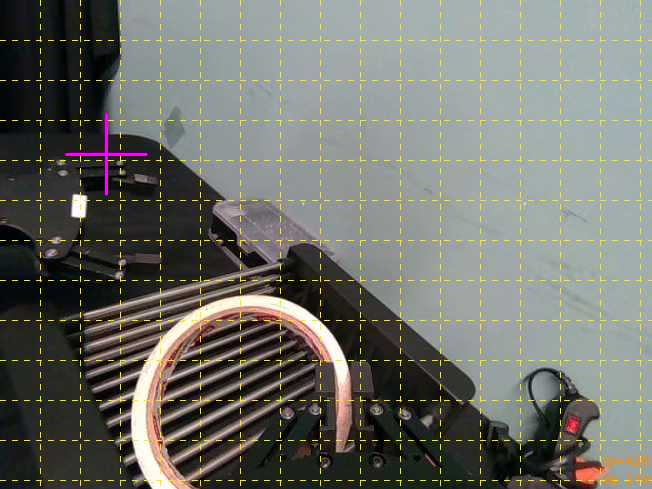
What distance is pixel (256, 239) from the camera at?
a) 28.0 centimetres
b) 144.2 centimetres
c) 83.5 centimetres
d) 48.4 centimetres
d) 48.4 centimetres

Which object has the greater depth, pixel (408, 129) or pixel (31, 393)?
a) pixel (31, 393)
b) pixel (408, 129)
b) pixel (408, 129)

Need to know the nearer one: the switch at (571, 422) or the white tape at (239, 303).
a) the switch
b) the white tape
b) the white tape

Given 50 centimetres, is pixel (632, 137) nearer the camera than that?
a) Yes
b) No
a) Yes

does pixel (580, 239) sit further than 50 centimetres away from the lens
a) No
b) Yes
a) No

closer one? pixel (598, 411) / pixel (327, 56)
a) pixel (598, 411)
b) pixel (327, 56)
a) pixel (598, 411)

